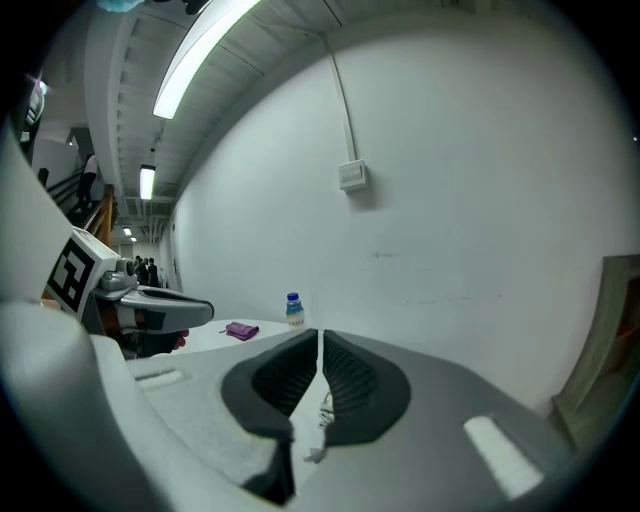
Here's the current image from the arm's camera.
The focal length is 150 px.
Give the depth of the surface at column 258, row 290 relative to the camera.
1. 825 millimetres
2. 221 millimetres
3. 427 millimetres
1

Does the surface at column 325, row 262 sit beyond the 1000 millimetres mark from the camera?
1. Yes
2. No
2

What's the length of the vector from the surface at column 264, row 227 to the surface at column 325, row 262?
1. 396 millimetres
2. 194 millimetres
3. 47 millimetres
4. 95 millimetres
1

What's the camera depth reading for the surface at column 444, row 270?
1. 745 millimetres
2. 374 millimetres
2

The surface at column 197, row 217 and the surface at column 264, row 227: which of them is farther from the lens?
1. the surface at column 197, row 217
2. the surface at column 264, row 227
1

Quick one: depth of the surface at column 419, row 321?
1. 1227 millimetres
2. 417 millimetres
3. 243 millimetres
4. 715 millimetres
2

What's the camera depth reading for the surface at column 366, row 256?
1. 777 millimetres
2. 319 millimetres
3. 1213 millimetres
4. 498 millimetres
4

